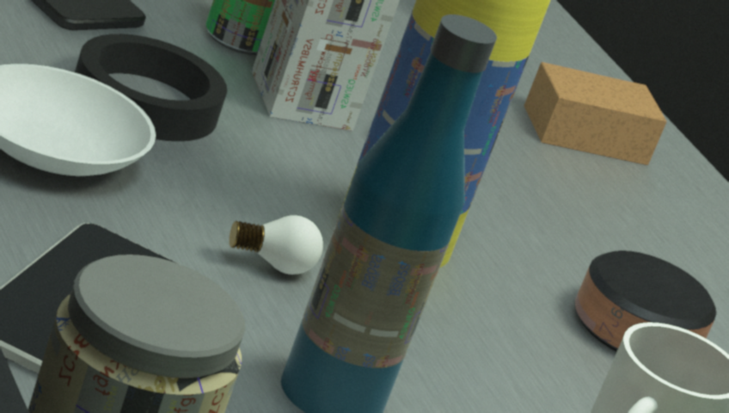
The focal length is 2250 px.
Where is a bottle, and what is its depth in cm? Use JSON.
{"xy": [390, 237], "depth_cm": 116.8}
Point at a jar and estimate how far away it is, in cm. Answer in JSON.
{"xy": [141, 342], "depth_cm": 99.8}
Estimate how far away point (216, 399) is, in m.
1.027
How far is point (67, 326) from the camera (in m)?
1.022
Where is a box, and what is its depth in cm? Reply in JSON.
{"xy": [594, 114], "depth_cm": 162.6}
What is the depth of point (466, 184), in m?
1.383
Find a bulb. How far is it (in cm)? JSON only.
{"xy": [281, 243], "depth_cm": 132.8}
